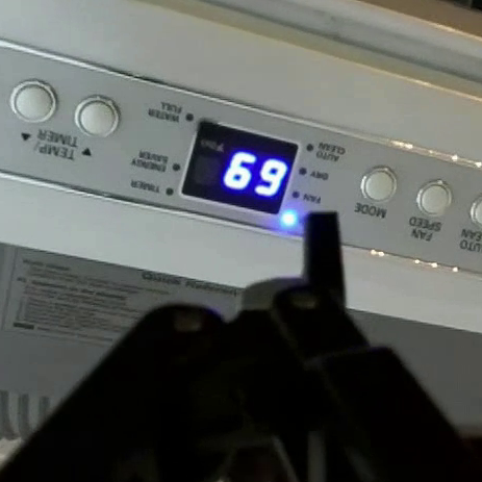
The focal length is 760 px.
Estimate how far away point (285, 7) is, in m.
0.298
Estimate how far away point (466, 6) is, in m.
0.357
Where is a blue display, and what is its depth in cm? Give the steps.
Location: (242, 162)
Endpoints: (191, 156), (288, 181)
Span in pixels = √((288 - 191)² + (181 - 156)²) = 100 px
Actual span ≈ 4.0 cm
Depth = focal length · actual span / span in pixels = 760 · 4.0 / 100 = 30.4 cm
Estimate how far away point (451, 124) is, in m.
0.314
